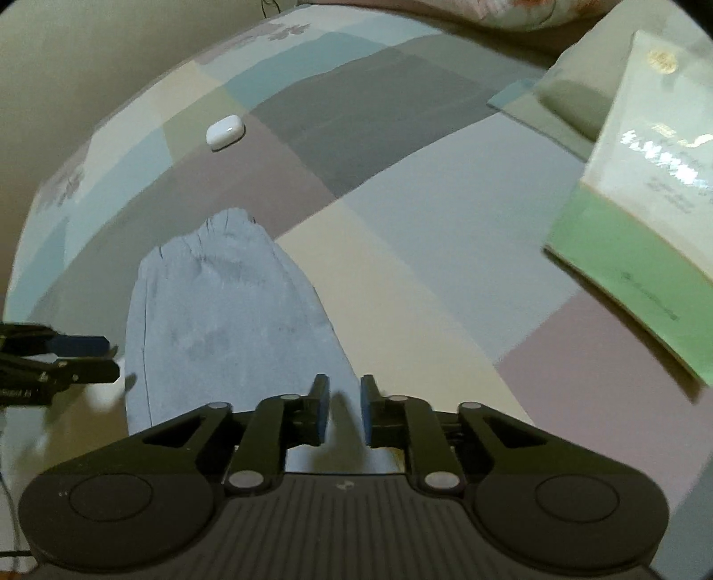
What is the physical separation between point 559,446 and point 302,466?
4.97 inches

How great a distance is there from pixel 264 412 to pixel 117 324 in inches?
8.79

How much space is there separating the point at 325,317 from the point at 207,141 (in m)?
0.260

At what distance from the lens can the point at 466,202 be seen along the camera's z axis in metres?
0.200

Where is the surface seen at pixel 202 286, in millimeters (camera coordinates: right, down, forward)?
(-96, -14, 206)

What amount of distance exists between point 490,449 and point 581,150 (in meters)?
0.256

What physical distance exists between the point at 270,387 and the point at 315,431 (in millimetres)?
78

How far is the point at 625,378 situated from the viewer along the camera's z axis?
131 millimetres

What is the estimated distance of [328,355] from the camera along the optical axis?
6.84 inches

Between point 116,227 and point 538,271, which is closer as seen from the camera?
point 538,271

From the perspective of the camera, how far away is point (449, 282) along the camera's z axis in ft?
0.592

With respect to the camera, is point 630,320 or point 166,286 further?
point 166,286

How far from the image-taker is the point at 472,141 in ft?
0.730

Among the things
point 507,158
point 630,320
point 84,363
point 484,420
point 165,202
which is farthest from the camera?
point 165,202

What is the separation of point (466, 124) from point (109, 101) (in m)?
1.350

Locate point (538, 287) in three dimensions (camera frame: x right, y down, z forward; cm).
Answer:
(10.8, -1.1, 16.5)

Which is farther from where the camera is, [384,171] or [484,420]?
[384,171]

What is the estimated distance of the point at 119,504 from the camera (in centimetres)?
4.1

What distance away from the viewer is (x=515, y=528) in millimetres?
40

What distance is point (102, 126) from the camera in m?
0.538

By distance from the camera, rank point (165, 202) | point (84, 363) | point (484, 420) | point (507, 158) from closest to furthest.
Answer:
point (484, 420), point (84, 363), point (507, 158), point (165, 202)

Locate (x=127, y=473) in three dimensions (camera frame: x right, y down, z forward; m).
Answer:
(-0.044, 0.033, 0.050)

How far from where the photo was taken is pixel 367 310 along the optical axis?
186mm
